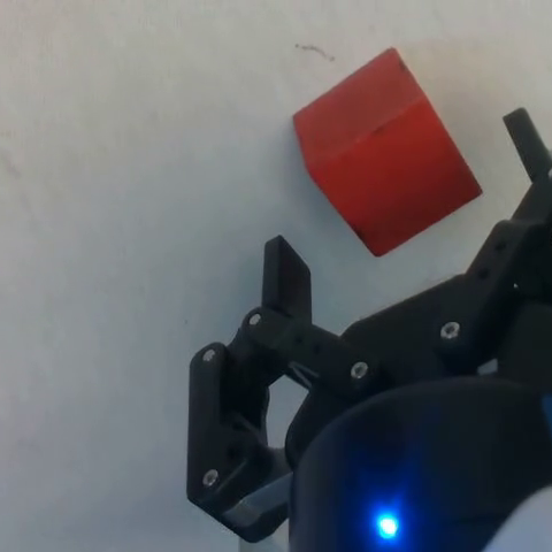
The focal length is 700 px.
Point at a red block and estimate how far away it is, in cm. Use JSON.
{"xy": [384, 160], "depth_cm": 24.7}
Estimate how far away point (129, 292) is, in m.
0.328
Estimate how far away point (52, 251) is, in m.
0.309
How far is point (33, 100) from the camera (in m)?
0.268
